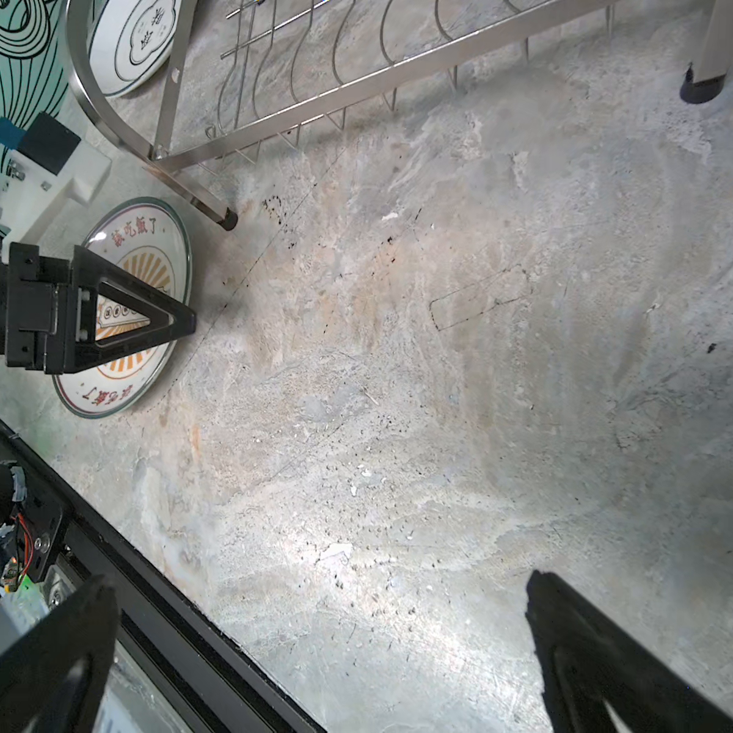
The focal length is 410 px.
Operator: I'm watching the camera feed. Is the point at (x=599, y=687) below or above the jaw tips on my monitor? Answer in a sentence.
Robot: The point at (x=599, y=687) appears below the jaw tips in the picture.
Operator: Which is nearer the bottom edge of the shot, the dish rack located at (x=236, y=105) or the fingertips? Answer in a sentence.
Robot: The fingertips are closer to the bottom edge than the dish rack located at (x=236, y=105).
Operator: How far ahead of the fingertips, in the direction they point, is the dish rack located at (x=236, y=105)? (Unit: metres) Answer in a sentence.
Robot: The dish rack located at (x=236, y=105) lies ahead of the gripper tips, along the gripper axis, by 0.388 metres.
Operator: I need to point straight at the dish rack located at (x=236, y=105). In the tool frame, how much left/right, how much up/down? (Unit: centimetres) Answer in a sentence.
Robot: The sideways and vertical offset from the gripper's axis to the dish rack located at (x=236, y=105) is 7.4 centimetres left and 11.4 centimetres up.
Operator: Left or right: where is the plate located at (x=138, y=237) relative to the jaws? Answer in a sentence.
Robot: Relative to the gripper, the plate located at (x=138, y=237) is on the left.
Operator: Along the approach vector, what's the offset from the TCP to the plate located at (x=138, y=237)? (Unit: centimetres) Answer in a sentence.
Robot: The remaining forward travel before the fingers are even with the plate located at (x=138, y=237) is 34.9 centimetres.
